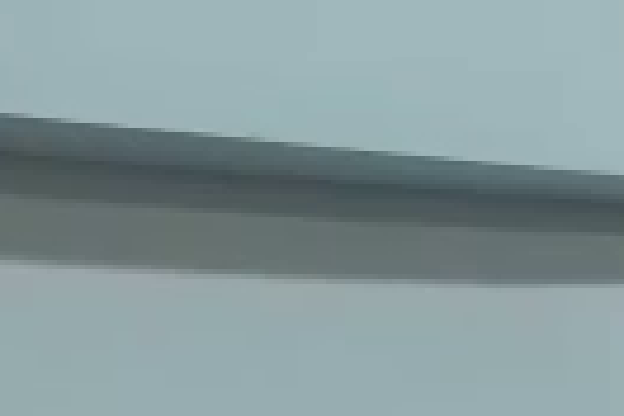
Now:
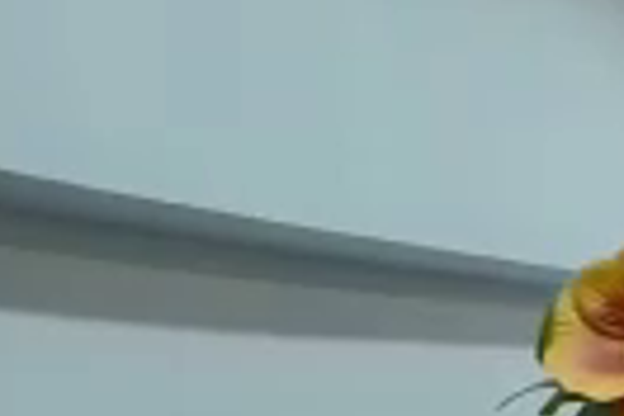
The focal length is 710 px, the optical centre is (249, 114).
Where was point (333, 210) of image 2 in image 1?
[556, 146]
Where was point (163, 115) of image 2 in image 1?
[370, 66]
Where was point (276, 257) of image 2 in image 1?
[501, 202]
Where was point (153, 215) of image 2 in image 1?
[372, 167]
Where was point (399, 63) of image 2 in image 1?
out of view
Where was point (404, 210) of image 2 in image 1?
out of view
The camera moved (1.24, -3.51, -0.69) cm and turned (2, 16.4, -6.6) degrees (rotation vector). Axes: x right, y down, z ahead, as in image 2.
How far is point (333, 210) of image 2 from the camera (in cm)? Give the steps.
Match in image 1: (556, 146)
Lens distortion: too large to triangulate
Depth ≈ 125.4 cm
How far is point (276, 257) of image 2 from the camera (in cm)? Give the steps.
Match in image 1: (501, 202)
Lens distortion: too large to triangulate
Depth ≈ 133.7 cm
